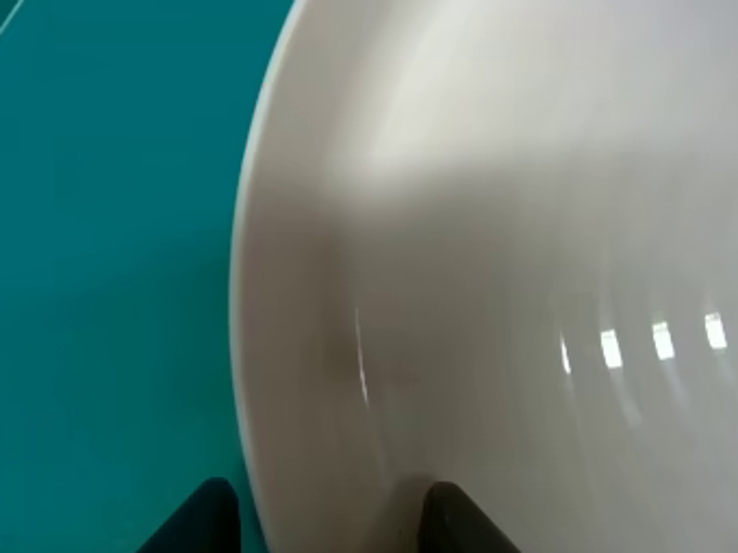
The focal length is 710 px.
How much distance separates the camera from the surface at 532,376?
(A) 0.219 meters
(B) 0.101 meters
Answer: (B) 0.101 meters
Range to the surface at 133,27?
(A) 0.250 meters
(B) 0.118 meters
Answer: (B) 0.118 meters
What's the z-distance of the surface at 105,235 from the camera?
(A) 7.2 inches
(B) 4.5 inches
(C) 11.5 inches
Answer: (B) 4.5 inches
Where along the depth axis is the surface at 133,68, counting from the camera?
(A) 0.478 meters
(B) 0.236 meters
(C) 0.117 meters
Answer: (C) 0.117 meters
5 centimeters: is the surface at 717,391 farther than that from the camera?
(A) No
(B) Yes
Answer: (B) Yes
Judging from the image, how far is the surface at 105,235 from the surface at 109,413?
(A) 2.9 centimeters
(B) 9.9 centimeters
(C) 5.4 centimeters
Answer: (A) 2.9 centimeters
